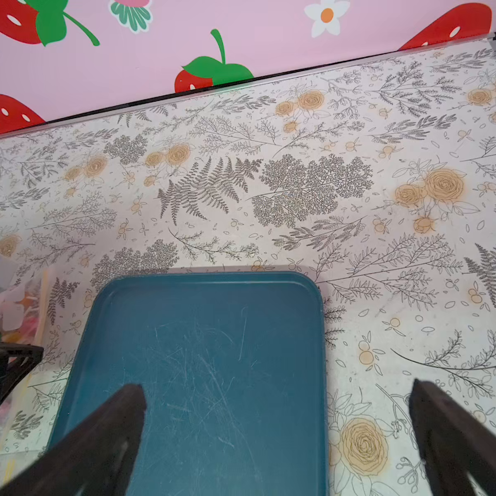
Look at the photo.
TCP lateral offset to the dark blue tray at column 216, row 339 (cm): left by 6.4
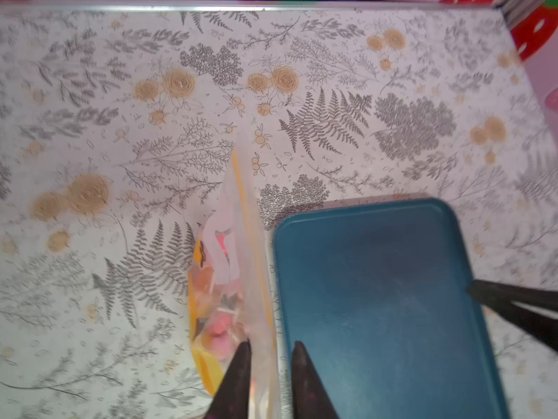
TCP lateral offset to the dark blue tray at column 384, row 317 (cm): right by 13.5
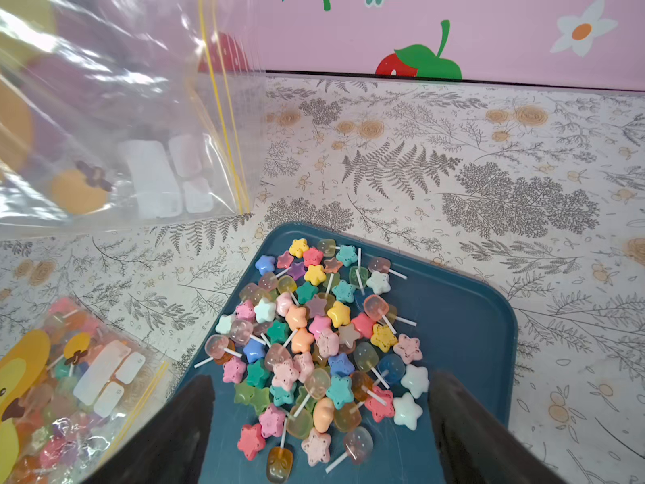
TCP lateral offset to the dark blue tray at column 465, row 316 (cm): right by 13.8
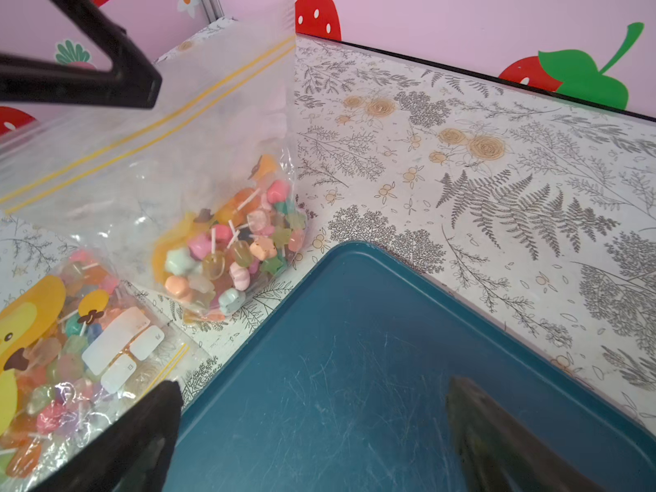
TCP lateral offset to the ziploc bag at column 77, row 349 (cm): left by 21.7
